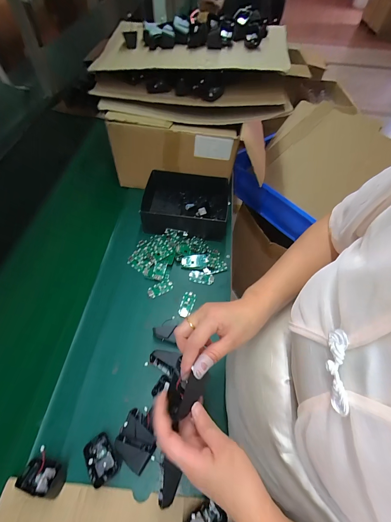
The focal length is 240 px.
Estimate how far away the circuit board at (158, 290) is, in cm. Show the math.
Edge pixels: (147, 294), (172, 283)
Actual span ~ 6.9 cm
Span in the image = sqrt((172 - 147)**2 + (294 - 283)**2) = 27 px
Distance from the camera = focal length * actual span / span in the image = 240 * 6.9 / 27 = 61.3 cm
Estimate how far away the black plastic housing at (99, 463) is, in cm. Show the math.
Edge pixels: (90, 440), (109, 480)
Actual span ~ 7.5 cm
Span in the image = sqrt((109 - 90)**2 + (480 - 440)**2) = 44 px
Distance from the camera = focal length * actual span / span in the image = 240 * 7.5 / 44 = 40.9 cm
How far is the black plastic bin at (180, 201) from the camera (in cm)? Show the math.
Edge pixels: (141, 200), (227, 210)
Actual span ~ 25.7 cm
Span in the image = sqrt((227 - 141)**2 + (210 - 200)**2) = 87 px
Distance from the camera = focal length * actual span / span in the image = 240 * 25.7 / 87 = 70.9 cm
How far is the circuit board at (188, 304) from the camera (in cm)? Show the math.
Edge pixels: (191, 291), (182, 317)
Actual span ~ 6.8 cm
Span in the image = sqrt((191 - 182)**2 + (317 - 291)**2) = 28 px
Distance from the camera = focal length * actual span / span in the image = 240 * 6.8 / 28 = 58.3 cm
